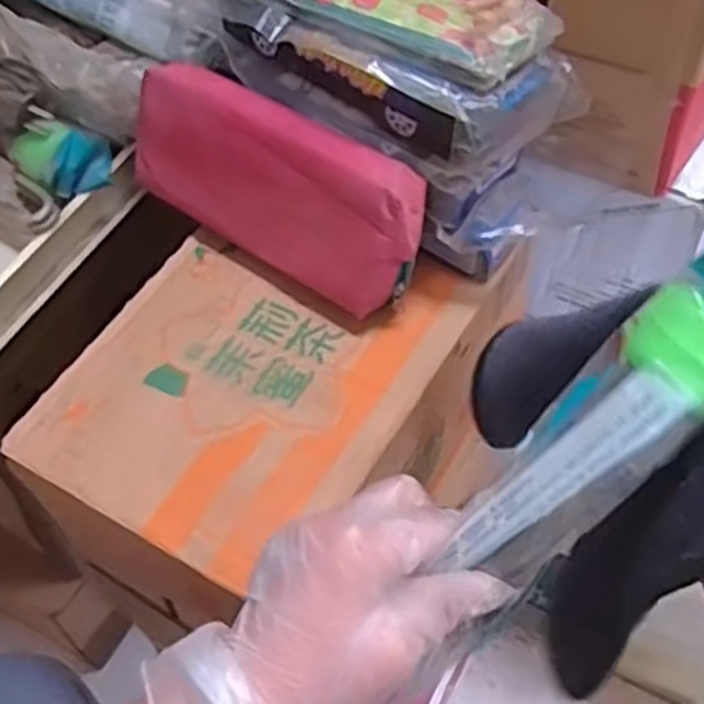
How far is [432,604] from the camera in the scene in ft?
1.124

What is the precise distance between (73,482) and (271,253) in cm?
17.5

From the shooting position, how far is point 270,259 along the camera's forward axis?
52.4cm

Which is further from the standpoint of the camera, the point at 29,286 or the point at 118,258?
the point at 118,258

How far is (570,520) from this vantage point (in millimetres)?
346

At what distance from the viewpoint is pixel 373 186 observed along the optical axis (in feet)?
1.520

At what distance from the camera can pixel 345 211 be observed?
48.1 cm

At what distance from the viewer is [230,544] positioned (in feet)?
1.439

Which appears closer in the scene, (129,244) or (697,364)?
(697,364)

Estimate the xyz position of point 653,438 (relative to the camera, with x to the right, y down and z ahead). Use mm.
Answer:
(109, 31, 323)

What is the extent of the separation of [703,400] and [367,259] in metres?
0.211

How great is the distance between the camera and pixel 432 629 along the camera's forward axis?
1.113 feet

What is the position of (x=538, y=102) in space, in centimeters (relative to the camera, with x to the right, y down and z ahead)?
(9.9, -13.4, 47.3)

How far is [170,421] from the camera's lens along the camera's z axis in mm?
486

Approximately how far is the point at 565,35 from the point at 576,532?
28.2cm

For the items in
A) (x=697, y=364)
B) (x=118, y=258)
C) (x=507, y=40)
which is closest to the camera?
(x=697, y=364)

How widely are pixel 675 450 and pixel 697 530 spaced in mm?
33

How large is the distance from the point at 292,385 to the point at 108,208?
20.5 cm

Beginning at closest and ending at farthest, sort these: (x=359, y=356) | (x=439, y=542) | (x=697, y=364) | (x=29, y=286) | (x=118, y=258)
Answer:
(x=697, y=364) → (x=439, y=542) → (x=359, y=356) → (x=29, y=286) → (x=118, y=258)

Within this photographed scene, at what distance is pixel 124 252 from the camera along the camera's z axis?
26.40 inches

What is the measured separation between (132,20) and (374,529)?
1.468ft

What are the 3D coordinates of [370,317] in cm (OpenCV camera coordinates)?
(1.0, -2.0, 51.5)

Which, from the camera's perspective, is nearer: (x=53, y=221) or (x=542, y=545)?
(x=542, y=545)
